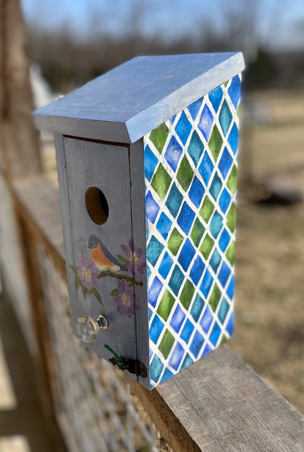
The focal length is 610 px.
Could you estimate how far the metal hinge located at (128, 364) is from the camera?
about 0.577 m
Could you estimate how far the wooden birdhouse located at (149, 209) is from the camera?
about 0.514 m
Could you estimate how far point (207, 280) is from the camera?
about 0.594 m
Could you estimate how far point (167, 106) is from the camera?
about 0.500 m
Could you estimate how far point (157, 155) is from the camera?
about 0.507 m
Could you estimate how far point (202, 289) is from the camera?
about 0.590 m
